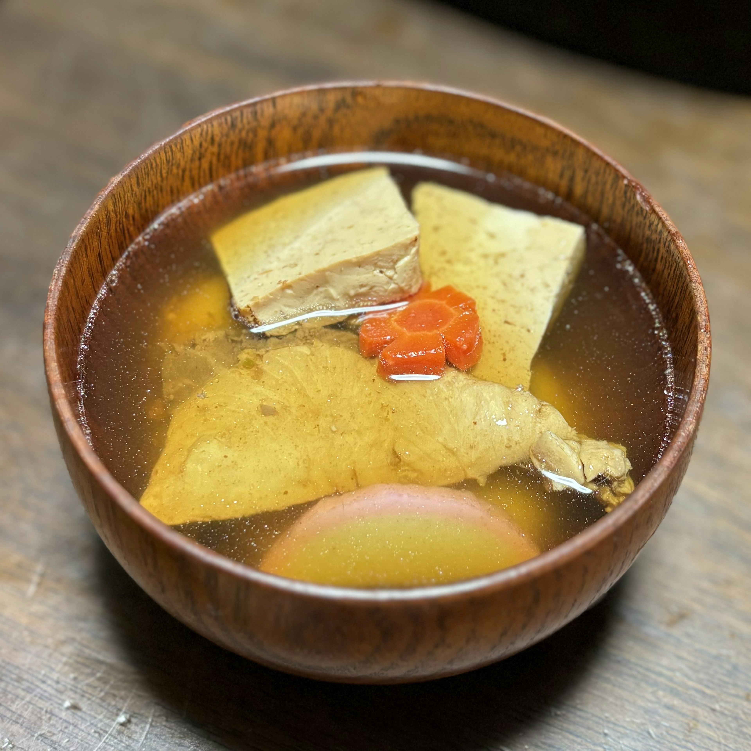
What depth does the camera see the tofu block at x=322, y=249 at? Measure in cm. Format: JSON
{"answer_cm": 26.7}
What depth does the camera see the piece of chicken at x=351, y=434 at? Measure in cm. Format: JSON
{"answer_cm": 24.6}
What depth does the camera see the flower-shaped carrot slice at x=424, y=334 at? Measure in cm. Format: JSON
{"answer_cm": 25.6}
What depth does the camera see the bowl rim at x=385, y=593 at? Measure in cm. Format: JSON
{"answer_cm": 20.0}
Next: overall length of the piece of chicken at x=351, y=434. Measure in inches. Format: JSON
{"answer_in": 3.4}
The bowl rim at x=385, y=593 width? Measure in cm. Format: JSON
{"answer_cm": 10.8}
